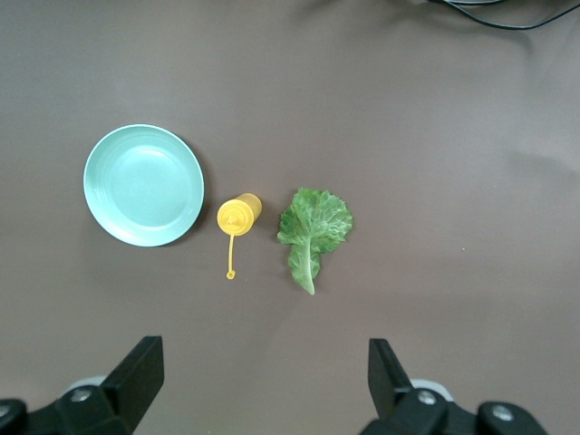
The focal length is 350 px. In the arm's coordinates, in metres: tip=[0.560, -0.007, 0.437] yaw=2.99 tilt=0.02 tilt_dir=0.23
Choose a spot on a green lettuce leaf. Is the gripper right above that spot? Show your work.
Green lettuce leaf: pixel (317, 221)
Spot straight below the gripper: (289, 222)
Error right in the picture ≈ 0.047 m
Error up in the picture ≈ 0.002 m
Picture right, in the arm's axes = (cos(yaw), sin(yaw)) = (cos(2.99), sin(2.99)) = (-0.989, 0.151)
Picture up, in the arm's axes = (-sin(yaw), cos(yaw)) = (-0.151, -0.989)
Move = error right · picture right + error up · picture up = 0.047 · (-0.989, 0.151) + 0.002 · (-0.151, -0.989) = (-0.047, 0.005) m
Target = tip + move = (0.560, -0.007) + (-0.047, 0.005) = (0.513, -0.002) m
Length of the move = √((-0.047)² + 0.005²) = 0.047 m
Lined up (within 0.02 m)? 0.047 ≥ 0.02, so no
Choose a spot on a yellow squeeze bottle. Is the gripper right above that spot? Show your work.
Yellow squeeze bottle: pixel (238, 213)
Spot straight below the gripper: (289, 222)
Error right in the picture ≈ -0.061 m
Error up in the picture ≈ 0.031 m
Picture right, in the arm's axes = (cos(yaw), sin(yaw)) = (cos(2.99), sin(2.99)) = (-0.989, 0.151)
Picture up, in the arm's axes = (-sin(yaw), cos(yaw)) = (-0.151, -0.989)
Move = error right · picture right + error up · picture up = -0.061 · (-0.989, 0.151) + 0.031 · (-0.151, -0.989) = (0.056, -0.040) m
Target = tip + move = (0.560, -0.007) + (0.056, -0.040) = (0.616, -0.047) m
Length of the move = √(0.056² + (-0.040)²) = 0.069 m
Lined up (within 0.02 m)? 0.069 ≥ 0.02, so no
